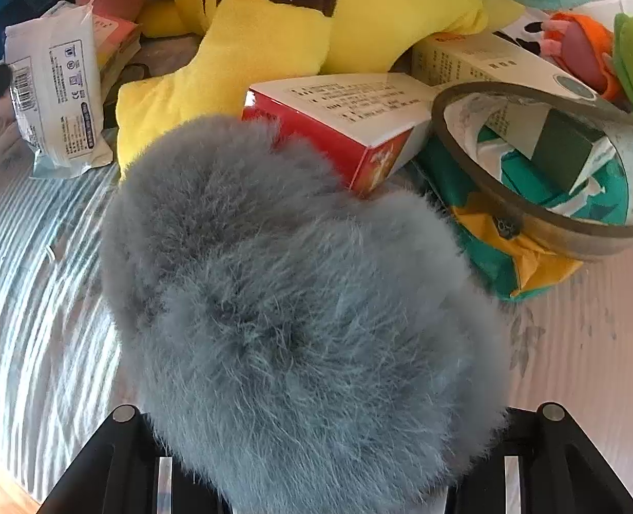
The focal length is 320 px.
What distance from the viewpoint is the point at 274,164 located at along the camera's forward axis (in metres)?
0.073

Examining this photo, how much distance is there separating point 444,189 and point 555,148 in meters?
0.065

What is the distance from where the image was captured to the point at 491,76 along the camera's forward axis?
0.406 feet

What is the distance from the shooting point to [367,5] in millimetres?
96

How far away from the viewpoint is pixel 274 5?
79 mm

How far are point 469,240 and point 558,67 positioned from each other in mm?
319

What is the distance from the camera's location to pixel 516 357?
0.407 feet

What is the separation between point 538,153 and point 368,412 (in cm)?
14.5

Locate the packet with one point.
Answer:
(58, 94)

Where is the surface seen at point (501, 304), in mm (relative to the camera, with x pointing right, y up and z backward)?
(90, -24, -134)

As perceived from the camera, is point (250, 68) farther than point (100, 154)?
No

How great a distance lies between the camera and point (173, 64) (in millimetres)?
191

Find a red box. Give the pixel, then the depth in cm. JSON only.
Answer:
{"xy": [345, 130], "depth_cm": 8.5}

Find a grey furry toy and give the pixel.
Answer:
[294, 284]

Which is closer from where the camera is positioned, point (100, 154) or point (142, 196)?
point (142, 196)

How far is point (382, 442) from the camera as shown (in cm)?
4.8

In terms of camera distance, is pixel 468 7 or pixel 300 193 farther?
pixel 468 7

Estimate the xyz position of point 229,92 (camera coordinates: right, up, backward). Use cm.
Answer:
(-3.1, 5.5, -9.5)

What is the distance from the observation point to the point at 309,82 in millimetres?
101

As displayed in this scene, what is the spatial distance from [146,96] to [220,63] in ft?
0.148
